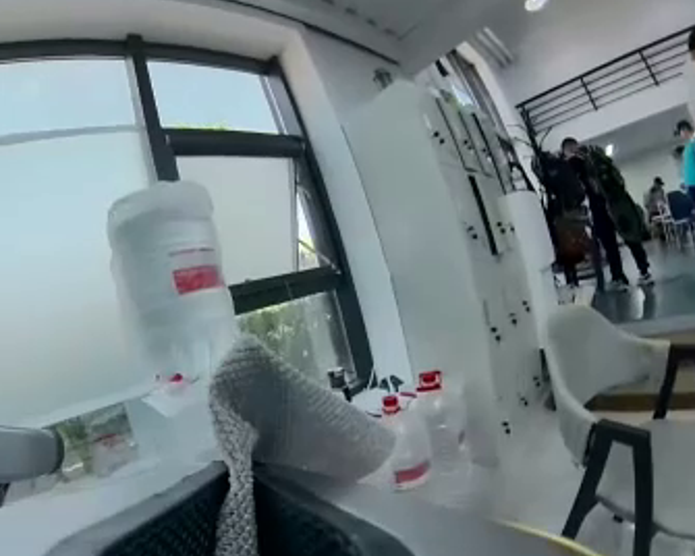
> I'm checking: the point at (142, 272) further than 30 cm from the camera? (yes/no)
yes
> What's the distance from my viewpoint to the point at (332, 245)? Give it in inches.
about 71.2 in
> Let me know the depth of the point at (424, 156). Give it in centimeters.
about 142.0 cm
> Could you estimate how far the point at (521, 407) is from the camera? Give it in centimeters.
about 156.0 cm
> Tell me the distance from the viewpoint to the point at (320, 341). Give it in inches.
about 71.9 in
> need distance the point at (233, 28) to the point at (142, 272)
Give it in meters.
about 1.699 m
